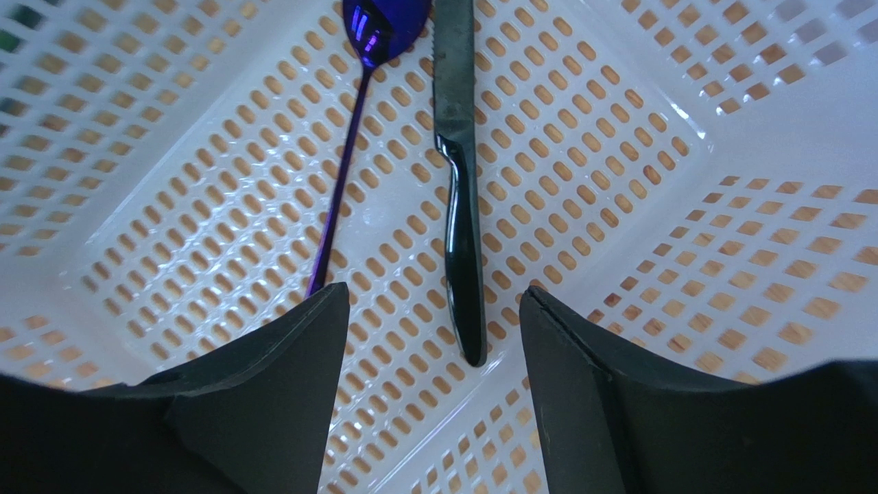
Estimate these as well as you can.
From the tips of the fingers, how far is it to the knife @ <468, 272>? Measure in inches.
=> 2.2in.
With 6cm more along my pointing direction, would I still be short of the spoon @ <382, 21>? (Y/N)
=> Y.
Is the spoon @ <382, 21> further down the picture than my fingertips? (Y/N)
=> N.
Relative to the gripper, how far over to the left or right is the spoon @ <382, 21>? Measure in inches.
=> Left: 0.9in.
